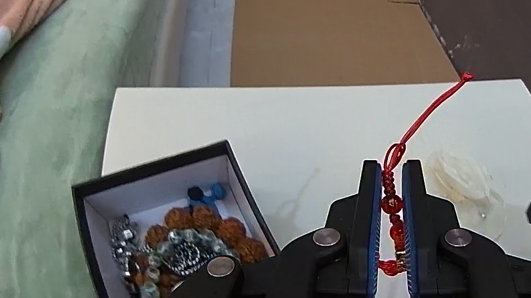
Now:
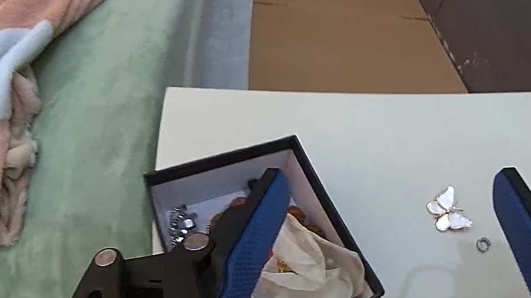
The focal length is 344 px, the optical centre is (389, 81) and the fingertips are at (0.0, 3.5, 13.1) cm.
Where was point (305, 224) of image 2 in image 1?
[244, 236]
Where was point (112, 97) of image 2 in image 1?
[65, 100]
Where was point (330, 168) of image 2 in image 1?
[296, 171]
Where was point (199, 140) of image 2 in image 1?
[149, 144]
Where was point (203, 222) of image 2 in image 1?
[142, 233]
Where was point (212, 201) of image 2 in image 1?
[152, 211]
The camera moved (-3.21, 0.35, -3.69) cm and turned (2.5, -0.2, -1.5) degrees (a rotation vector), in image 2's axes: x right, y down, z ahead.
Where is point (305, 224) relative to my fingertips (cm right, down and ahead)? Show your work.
Match in image 1: (244, 236)
Lens distortion: too large to triangulate
Depth ≈ 20.8 cm
Right of the camera ≈ -5.5 cm
Down from the camera ≈ 9.5 cm
From the fingertips = (right, down, depth) - fingertips = (-5.5, 9.5, 20.8) - (0.0, 3.5, 13.1) = (-5.5, 6.0, 7.7) cm
Would the fingertips close on that exact spot? no
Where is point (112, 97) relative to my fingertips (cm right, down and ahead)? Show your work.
Match in image 1: (65, 100)
Lens distortion: too large to triangulate
Depth ≈ 23.2 cm
Right of the camera ≈ -24.6 cm
Down from the camera ≈ 1.4 cm
From the fingertips = (right, down, depth) - fingertips = (-24.6, 1.4, 23.2) - (0.0, 3.5, 13.1) = (-24.6, -2.1, 10.1) cm
Would the fingertips close on that exact spot? no
